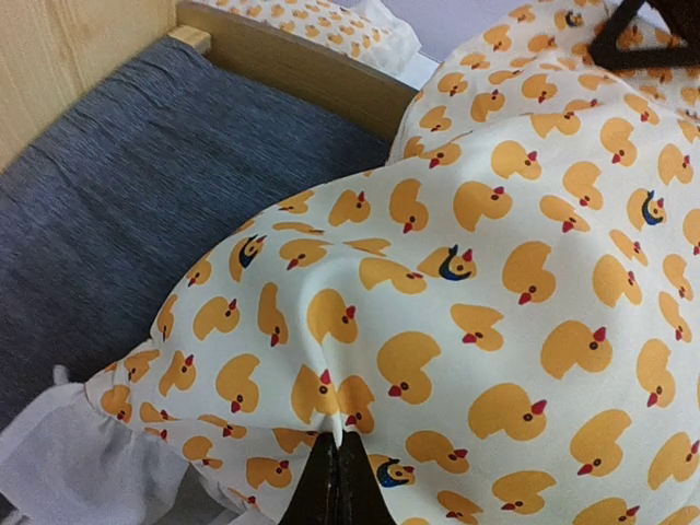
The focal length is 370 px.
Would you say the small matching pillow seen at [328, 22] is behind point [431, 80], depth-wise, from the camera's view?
Yep
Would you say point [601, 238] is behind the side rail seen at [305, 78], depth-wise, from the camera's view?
Nope
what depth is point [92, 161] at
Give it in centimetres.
Looks like 18.2 cm.
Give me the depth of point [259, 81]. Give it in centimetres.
Around 25.2 cm.
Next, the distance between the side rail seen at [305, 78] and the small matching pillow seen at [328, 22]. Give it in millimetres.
That's roughly 141 mm.
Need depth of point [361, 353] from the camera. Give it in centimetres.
Roughly 9.4 cm.
